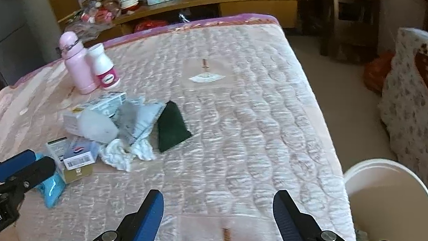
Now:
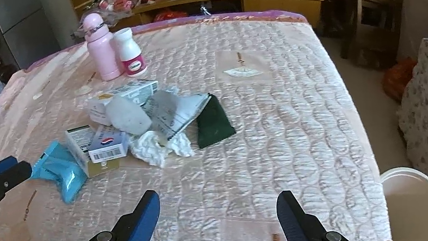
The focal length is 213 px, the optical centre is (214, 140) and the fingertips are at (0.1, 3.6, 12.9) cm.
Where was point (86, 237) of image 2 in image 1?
[66, 237]
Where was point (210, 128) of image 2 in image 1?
[167, 133]
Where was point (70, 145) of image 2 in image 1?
[50, 156]
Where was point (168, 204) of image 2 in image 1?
[132, 203]
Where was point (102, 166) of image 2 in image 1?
[76, 172]
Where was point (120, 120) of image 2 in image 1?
[89, 131]
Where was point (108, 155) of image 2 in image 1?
[79, 162]
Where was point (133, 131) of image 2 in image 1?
[101, 139]
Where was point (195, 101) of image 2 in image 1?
[153, 109]
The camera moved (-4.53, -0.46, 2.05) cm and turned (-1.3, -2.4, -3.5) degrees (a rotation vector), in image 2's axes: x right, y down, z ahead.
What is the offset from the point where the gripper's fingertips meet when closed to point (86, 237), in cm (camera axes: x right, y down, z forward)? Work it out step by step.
Same point in image 1: (66, 237)
Lens distortion: too large to triangulate
Depth by eye: about 21.1 cm
Right of the camera: about -16.2 cm
Down from the camera: about 12.2 cm
Offset = (right, down, depth) - fingertips = (-16.2, 12.2, 21.1) - (0.1, 3.6, 12.9) = (-16.3, 8.6, 8.2) cm
Between the fingers? no
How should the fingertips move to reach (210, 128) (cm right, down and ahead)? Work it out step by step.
Same point in image 1: (167, 133)
Lens distortion: small
Without the rotation = (167, 133) rotated by (1.3, 2.4, 3.5) degrees = (177, 126)
Disparity in x = 177 - 210 = -33 px
Pixels from centre = 177 - 214 = -37 px
Depth = (focal length * move right - pixels from centre * move ahead) / disparity = (213 * (-4.53) - (-37) * 2.05) / (-33) = (-964.89 - (-75.85)) / (-33) = -889.04 / (-33) = 26.9 cm
Right of the camera = (x - centre x) * depth / focal length = (210 - 214) * 26.9 / 213 = -0.5 cm
Down from the camera = (y - centre y) * depth / focal length = (128 - 140) * 26.9 / 213 = -1.5 cm
Offset = (right, down, depth) - fingertips = (-0.5, -1.5, 26.9) - (0.1, 3.6, 12.9) = (-0.6, -5.1, 14.0) cm
Between the fingers? no
